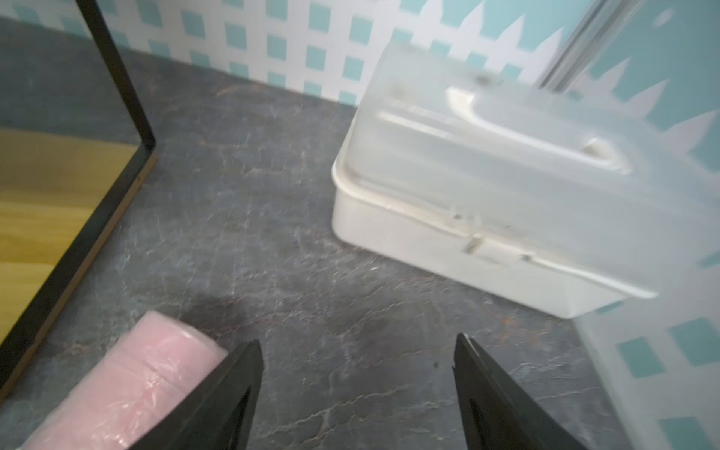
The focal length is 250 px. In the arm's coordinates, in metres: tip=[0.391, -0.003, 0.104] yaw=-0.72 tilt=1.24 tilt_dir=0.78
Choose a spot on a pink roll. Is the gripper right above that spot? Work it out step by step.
Pink roll: at (161, 358)
Spot straight below the gripper: (325, 408)
Error right in the image: about -0.091 m
Error up in the image: about 0.011 m
Image right, in the arm's axes = (cos(yaw), sin(yaw)) = (cos(-0.72), sin(-0.72)) = (0.752, -0.659)
Image up, in the arm's axes = (-sin(yaw), cos(yaw)) = (0.659, 0.752)
Move = error right * image right + error up * image up = -0.091 * (0.752, -0.659) + 0.011 * (0.659, 0.752) = (-0.061, 0.068) m
Target = tip + move = (0.391, -0.003) + (-0.061, 0.068) = (0.330, 0.065) m
Distance to move = sqrt((-0.061)^2 + 0.068^2) = 0.091 m
Lined up (within 0.02 m)? 0.091 >= 0.02, so no
